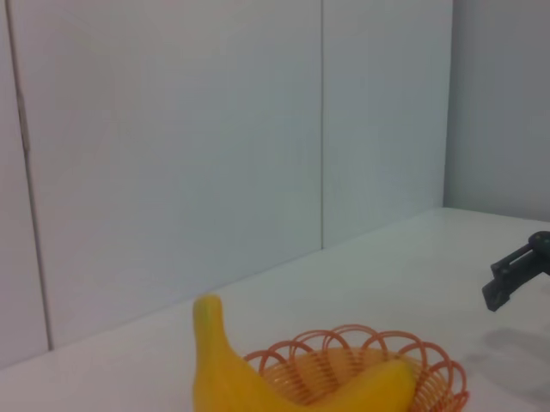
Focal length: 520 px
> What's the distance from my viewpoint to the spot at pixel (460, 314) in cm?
Roughly 52.3 cm.
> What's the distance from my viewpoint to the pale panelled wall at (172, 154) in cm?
Roughly 52.5 cm.
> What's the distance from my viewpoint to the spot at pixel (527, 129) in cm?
Roughly 87.0 cm.
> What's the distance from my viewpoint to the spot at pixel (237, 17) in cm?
Roughly 55.9 cm.
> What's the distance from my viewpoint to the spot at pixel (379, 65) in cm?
Roughly 76.6 cm.
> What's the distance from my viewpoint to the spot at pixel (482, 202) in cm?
Roughly 94.7 cm.
